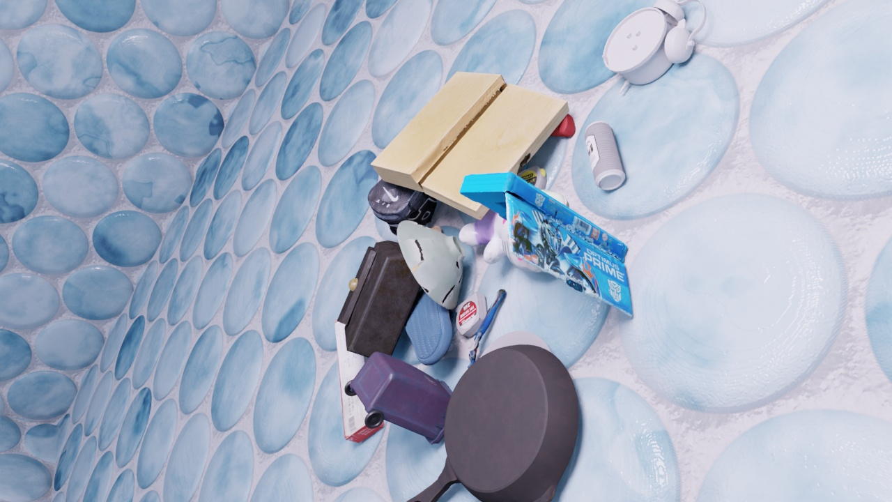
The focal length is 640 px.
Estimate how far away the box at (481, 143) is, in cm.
108.0
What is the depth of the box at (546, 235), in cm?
81.8
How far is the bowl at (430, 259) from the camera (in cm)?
107.4
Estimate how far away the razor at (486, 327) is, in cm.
102.1
